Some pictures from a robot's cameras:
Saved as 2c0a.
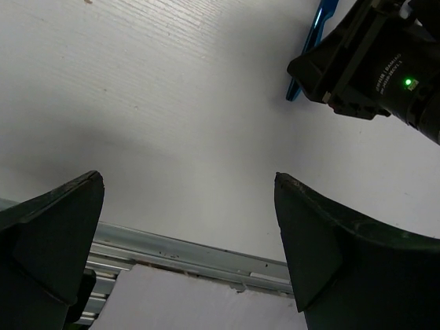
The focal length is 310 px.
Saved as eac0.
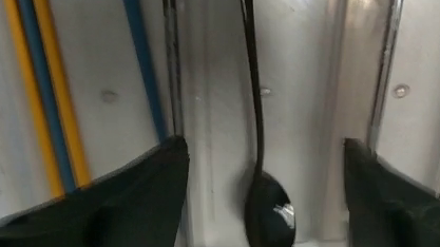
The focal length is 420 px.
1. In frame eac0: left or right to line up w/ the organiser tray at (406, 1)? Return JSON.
{"estimate": "right"}
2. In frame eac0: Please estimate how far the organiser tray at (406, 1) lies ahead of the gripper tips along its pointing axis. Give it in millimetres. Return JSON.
{"estimate_mm": 91}
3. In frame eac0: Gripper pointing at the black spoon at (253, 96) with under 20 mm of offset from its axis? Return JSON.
{"estimate": false}
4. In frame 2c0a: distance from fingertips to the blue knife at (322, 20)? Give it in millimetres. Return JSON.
{"estimate_mm": 277}
